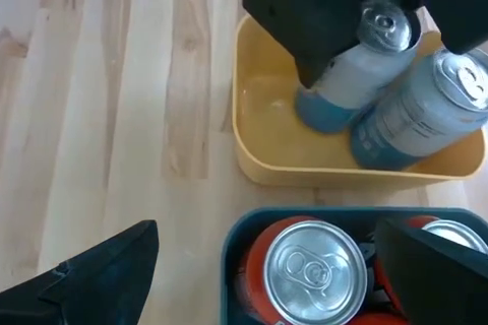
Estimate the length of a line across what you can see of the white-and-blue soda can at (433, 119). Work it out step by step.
True size ≈ 5.6 cm
Endpoints: (400, 86), (454, 141)
Apparent size = √((454 − 400)² + (141 − 86)²) = 77 px
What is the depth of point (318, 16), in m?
0.163
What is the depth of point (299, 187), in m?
0.310
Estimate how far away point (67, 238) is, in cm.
26.7
